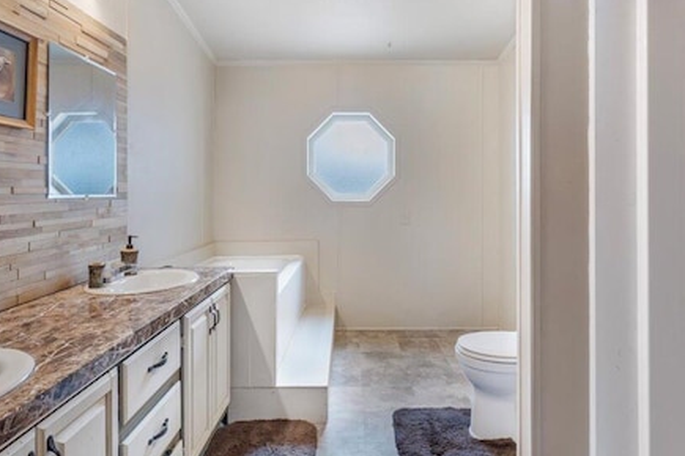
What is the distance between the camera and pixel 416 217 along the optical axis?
393cm

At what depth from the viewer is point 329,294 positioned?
4.00 meters

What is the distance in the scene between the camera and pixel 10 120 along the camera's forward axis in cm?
151

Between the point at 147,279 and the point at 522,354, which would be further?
the point at 147,279

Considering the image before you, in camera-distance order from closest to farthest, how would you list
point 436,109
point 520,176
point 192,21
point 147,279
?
1. point 520,176
2. point 147,279
3. point 192,21
4. point 436,109

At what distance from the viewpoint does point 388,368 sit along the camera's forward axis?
124 inches

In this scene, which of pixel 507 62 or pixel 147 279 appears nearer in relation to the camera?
pixel 147 279

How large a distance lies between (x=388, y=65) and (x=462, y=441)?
302 centimetres

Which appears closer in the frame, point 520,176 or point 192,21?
point 520,176

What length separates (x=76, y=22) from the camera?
6.08 ft

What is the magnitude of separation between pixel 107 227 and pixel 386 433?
173 cm

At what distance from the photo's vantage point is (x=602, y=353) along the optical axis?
3.75 ft

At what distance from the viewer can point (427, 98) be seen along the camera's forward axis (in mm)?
3840

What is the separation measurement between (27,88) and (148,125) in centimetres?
103

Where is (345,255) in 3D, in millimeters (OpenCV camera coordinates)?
(43, 241, 3989)

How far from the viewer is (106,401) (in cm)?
121

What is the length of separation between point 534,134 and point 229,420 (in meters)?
2.16

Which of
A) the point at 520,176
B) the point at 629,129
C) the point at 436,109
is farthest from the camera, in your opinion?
the point at 436,109

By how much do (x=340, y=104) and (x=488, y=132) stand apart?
1.37 m

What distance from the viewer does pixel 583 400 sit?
118 centimetres

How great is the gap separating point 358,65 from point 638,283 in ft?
10.7

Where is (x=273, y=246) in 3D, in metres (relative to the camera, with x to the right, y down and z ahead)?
(-0.61, 0.15, 3.98)

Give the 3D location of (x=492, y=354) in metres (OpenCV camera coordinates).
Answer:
(0.72, 0.60, 2.08)
